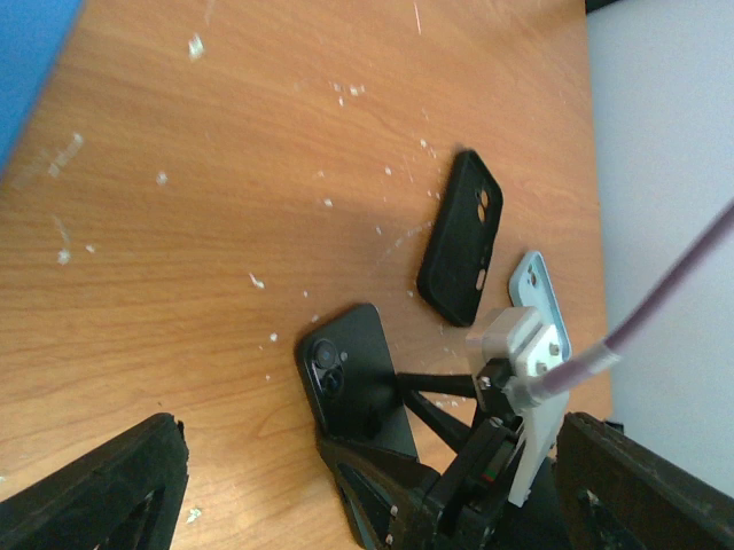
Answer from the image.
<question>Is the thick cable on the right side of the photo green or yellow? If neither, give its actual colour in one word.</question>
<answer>Purple</answer>
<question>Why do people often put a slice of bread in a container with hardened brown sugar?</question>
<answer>The sugar takes up moisture from the bread and becomes soft again.</answer>
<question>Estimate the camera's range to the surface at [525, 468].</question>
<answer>It's roughly 206 millimeters from the lens.</answer>
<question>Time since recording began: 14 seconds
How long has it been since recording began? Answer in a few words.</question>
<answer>14 seconds</answer>
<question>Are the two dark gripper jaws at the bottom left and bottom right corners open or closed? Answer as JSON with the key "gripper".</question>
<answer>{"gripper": "open"}</answer>
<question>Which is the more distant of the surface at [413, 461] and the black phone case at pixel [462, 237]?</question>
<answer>The black phone case at pixel [462, 237], it's more distant.</answer>
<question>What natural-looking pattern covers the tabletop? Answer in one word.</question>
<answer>Woodgrain</answer>
